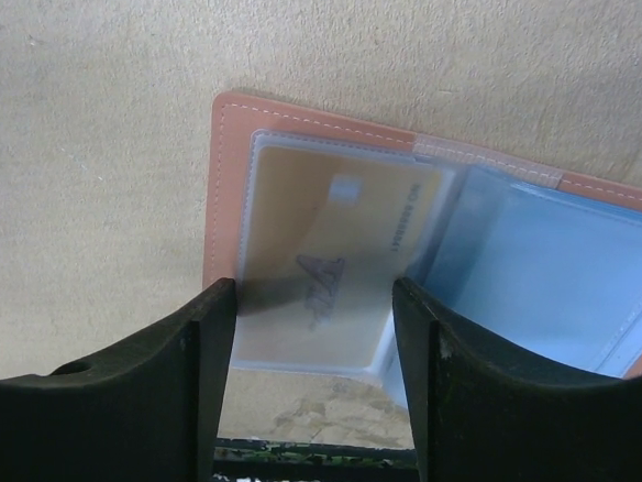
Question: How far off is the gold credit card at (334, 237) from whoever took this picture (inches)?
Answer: 5.7 inches.

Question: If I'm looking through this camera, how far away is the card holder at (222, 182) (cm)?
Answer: 14.2 centimeters.

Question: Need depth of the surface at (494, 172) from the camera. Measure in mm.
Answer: 126 millimeters.

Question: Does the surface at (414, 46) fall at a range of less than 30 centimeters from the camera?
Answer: Yes.

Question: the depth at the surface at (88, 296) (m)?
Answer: 0.178 meters.

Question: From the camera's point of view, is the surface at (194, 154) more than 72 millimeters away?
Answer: Yes.

